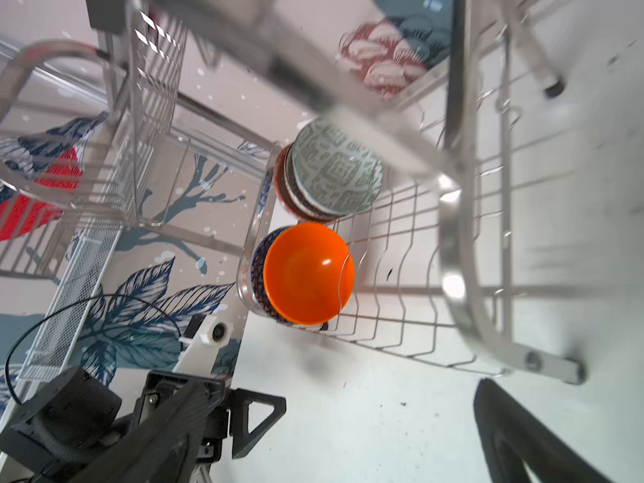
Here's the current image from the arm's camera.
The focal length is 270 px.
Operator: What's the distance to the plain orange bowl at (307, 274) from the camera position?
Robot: 13.6 inches
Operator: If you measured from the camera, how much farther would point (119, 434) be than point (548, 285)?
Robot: 4.0 inches
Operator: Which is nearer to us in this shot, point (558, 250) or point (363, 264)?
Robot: point (558, 250)
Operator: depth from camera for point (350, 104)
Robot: 3.3 inches
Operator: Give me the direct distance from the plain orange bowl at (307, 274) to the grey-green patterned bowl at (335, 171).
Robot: 5.4 inches
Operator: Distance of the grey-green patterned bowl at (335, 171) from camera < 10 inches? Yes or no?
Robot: no
